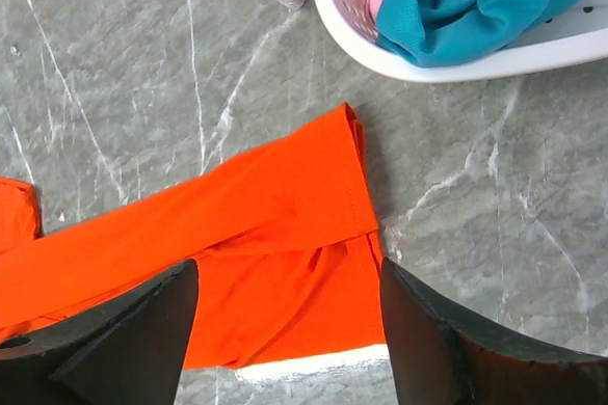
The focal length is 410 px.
How big is the sideways gap from the hand to the bunched shirts at 459,16, and which way?
Answer:
right: 0.085 m
Would you say the basket at 480,72 is left or right of the gripper?
Answer:
right
Forward gap along the gripper's axis between gripper tips and the bunched shirts at 459,16?
Answer:
0.133 m
If we only count the gripper's forward direction, how far is the basket at 480,72 from the fingertips?
Answer:
0.100 m
